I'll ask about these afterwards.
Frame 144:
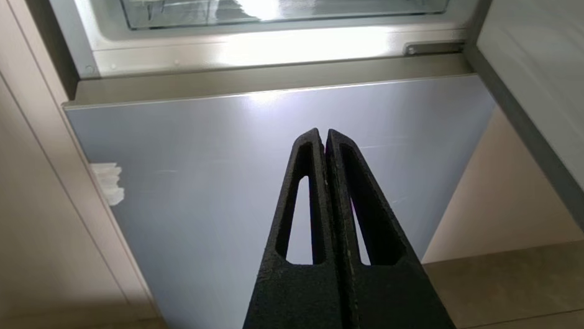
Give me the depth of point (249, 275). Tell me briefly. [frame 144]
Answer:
Depth: 85.3 centimeters.
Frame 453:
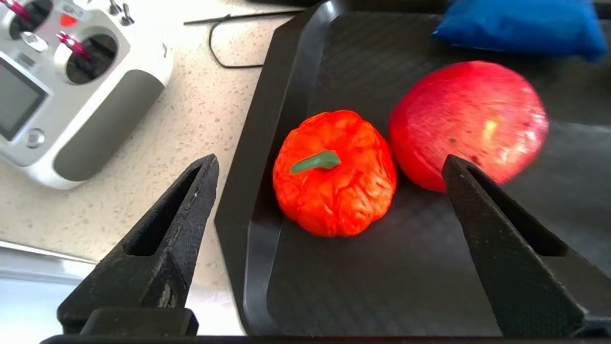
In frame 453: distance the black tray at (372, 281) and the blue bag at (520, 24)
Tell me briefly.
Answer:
It's about 23.2 centimeters.
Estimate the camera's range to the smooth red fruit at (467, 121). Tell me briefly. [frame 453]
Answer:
18.1 centimeters or so.
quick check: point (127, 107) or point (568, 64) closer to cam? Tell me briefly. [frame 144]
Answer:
It looks like point (568, 64) is nearer.
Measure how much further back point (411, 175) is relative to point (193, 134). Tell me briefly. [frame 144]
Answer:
14.5 centimeters farther.
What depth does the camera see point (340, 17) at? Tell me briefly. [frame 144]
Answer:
Its depth is about 56.2 centimeters.
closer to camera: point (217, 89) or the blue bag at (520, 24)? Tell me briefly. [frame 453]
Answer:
The blue bag at (520, 24) is nearer.
